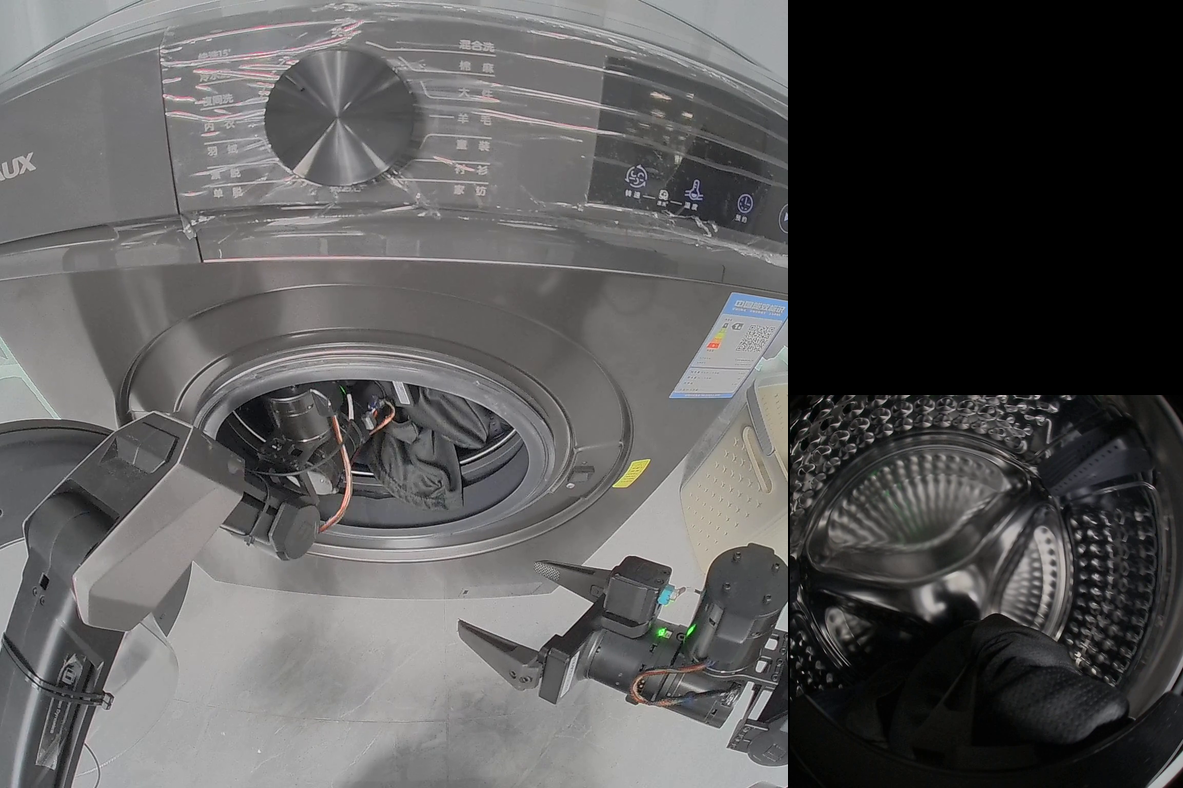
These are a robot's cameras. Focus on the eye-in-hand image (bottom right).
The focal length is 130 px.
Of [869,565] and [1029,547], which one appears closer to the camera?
[869,565]

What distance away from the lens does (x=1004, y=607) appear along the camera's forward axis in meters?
0.210

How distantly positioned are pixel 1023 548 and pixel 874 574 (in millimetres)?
218

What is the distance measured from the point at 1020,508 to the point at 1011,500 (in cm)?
2.1

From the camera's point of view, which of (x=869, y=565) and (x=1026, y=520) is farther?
(x=1026, y=520)

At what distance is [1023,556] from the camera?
213mm

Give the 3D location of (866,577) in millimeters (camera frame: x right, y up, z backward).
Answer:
(-149, 17, -129)

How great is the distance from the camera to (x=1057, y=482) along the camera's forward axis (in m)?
0.155

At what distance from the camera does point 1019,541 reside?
200 millimetres

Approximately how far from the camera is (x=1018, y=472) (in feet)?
0.593

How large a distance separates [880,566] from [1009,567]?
17.6 centimetres

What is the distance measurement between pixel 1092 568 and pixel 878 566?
1.155ft

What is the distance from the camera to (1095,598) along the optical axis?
0.718 feet

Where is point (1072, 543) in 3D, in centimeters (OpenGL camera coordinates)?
(18.1, 9.9, -24.4)

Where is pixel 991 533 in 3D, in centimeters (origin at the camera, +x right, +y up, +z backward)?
(0.8, 8.1, -17.7)

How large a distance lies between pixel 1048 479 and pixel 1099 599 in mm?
235

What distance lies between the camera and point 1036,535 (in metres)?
0.223

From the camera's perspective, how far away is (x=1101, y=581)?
0.673 feet

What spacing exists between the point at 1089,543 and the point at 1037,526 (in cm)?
11.0

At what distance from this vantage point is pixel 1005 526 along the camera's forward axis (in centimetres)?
18.6
